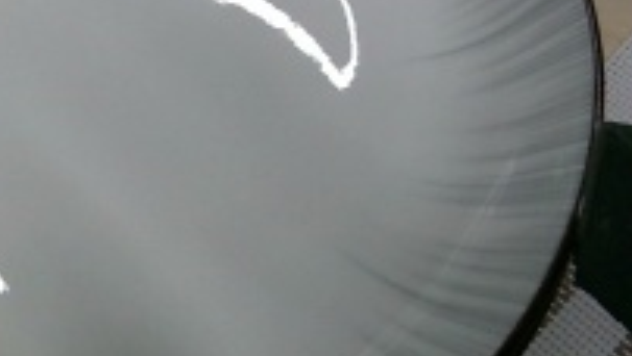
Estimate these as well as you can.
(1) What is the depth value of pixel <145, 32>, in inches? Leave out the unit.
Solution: 6.6
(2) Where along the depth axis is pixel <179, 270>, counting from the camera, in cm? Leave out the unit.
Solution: 15.0
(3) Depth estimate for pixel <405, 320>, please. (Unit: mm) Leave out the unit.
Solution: 135
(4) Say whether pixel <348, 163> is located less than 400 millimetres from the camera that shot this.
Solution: Yes.
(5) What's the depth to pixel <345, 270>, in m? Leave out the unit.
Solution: 0.146
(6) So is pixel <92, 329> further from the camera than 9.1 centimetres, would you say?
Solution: Yes.
